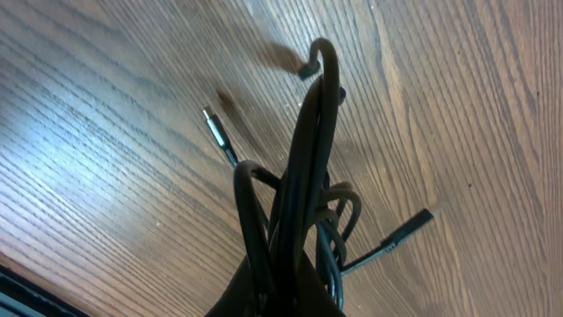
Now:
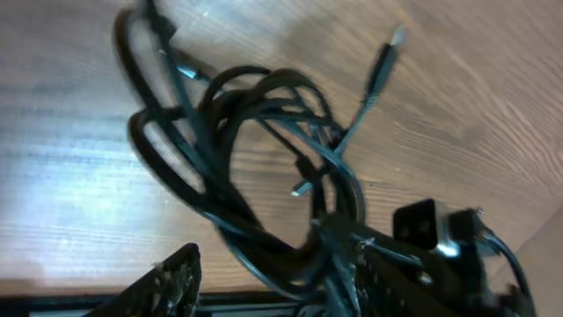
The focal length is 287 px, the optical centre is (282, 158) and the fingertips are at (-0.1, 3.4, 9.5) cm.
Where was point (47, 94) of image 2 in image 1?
[144, 86]
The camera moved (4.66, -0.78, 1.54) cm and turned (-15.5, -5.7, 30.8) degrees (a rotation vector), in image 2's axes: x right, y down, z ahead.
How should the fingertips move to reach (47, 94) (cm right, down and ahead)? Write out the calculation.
Same point in image 1: (144, 86)
Lens distortion: small
Corrected for the turn = (144, 86) rotated by (15.5, 5.7, -30.8) degrees = (130, 85)
Disparity in x = 130 - 47 = 83 px
Pixels from centre = 130 - 282 = -152 px
Depth = (focal length × move right - pixels from centre × move ahead) / disparity = (287 × 4.66 - (-152) × 1.54) / 83 = (1337.42 - (-234.08)) / 83 = 1571.5 / 83 = 18.9 cm
Right of the camera ≈ -15.7 cm
Down from the camera ≈ -4.3 cm
From the fingertips = (right, down, depth) - fingertips = (-15.7, -4.3, 18.9) - (-0.1, 3.4, 9.5) = (-15.6, -7.7, 9.4) cm
Between the fingers? no
